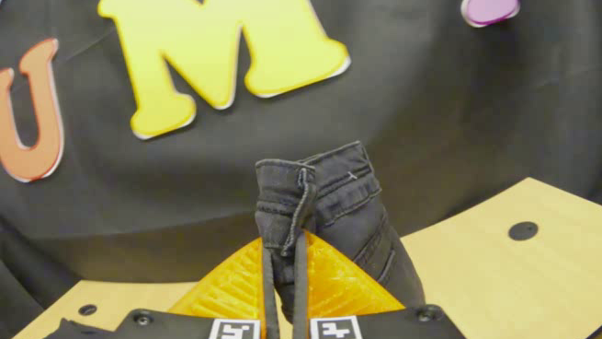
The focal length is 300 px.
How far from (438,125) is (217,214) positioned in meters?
0.396

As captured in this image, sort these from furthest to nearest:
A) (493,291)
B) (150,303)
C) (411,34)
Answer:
(150,303), (411,34), (493,291)

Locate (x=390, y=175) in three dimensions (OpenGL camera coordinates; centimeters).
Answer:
(14.3, -1.5, -46.3)

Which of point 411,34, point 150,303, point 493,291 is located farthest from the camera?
point 150,303

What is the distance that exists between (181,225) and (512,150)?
2.079ft

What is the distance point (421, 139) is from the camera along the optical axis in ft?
1.441

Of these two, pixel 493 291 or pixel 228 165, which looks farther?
pixel 228 165

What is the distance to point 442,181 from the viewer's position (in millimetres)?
475

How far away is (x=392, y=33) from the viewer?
15.09 inches

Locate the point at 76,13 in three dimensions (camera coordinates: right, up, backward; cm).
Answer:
(-45.6, 33.1, -38.6)

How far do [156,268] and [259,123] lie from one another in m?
0.414

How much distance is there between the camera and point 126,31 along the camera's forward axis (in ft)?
1.293

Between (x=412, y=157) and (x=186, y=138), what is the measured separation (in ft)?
1.190

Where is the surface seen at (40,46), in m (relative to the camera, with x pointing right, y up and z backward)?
(-0.572, 0.268, -0.403)

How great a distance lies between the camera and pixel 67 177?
486 mm

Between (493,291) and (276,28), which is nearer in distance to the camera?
(493,291)

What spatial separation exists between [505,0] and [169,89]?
1.996 feet

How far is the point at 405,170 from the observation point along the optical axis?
1.514ft

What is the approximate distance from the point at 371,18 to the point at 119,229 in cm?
63.3

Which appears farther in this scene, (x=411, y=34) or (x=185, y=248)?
(x=185, y=248)

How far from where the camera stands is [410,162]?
456 mm

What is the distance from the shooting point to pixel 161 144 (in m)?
0.450

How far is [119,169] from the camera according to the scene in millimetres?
471
